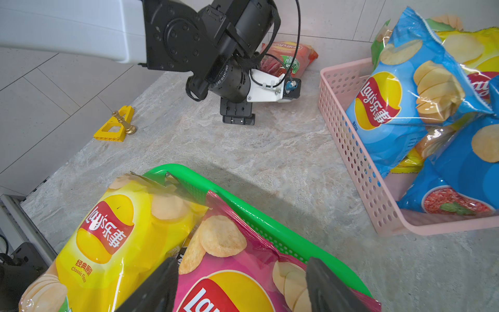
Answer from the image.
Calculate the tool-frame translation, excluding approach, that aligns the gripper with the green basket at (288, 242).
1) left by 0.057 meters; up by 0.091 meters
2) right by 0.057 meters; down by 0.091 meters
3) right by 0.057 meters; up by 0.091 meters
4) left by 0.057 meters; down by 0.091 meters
2
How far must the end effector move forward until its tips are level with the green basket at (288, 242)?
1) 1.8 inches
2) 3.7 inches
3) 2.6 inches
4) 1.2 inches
2
